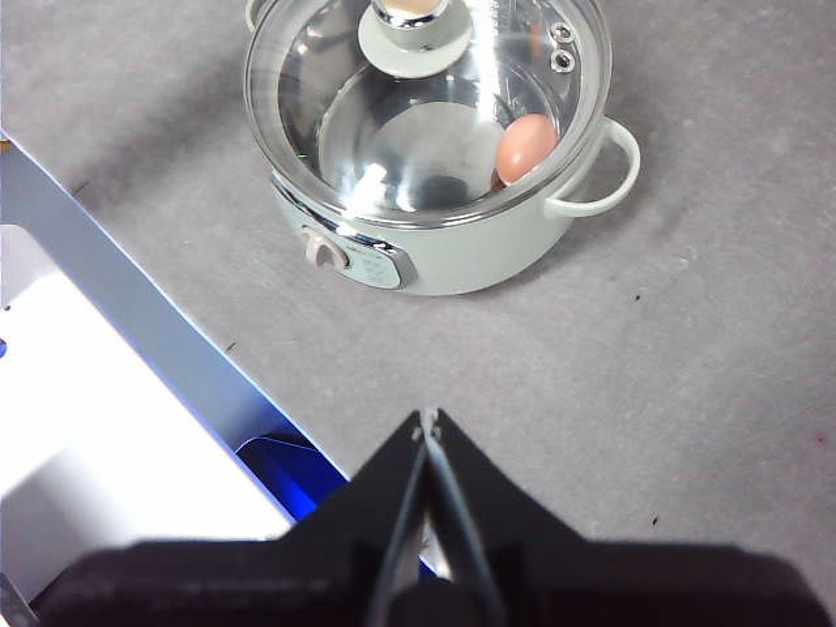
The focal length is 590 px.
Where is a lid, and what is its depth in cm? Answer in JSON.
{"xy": [384, 103], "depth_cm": 51.1}
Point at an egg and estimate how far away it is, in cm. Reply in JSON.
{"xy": [527, 143], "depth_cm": 43.4}
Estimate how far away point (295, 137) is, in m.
0.43
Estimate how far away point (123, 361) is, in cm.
48.1
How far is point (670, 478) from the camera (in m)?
0.42
